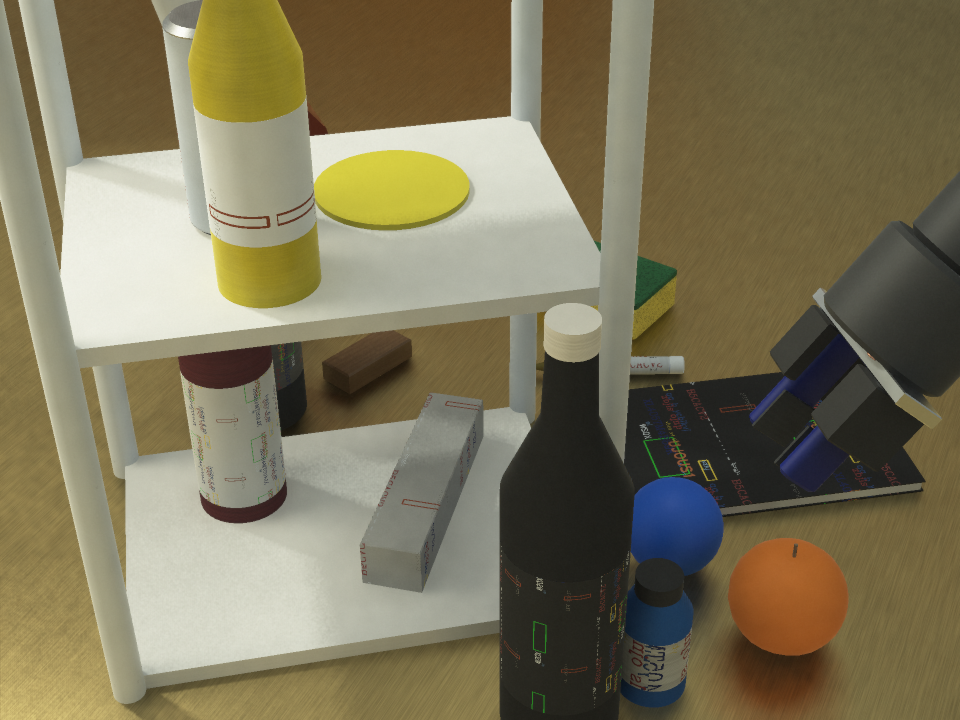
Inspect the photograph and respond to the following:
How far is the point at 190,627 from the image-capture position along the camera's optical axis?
959 mm

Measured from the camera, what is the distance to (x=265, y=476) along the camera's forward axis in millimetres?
1030

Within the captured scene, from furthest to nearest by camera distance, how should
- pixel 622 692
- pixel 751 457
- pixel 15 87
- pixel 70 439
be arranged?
pixel 751 457 > pixel 622 692 > pixel 70 439 > pixel 15 87

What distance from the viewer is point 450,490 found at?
1029 millimetres

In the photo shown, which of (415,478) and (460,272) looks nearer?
(460,272)

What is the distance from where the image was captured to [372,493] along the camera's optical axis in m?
1.070

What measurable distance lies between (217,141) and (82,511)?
0.234 meters

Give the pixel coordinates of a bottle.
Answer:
(565,542)

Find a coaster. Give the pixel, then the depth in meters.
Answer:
[391,190], 0.912 meters

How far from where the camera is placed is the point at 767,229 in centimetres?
140.9

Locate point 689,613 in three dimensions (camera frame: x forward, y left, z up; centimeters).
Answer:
(88.7, -13.0, -15.7)

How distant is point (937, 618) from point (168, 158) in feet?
1.994

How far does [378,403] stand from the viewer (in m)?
1.182

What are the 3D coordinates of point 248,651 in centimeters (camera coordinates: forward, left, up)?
(94.1, 15.2, -19.2)

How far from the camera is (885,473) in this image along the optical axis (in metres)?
1.088

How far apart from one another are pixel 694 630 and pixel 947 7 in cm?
120.6

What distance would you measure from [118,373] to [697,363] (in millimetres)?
484

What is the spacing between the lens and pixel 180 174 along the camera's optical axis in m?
0.940

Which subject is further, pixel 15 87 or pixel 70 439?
pixel 70 439
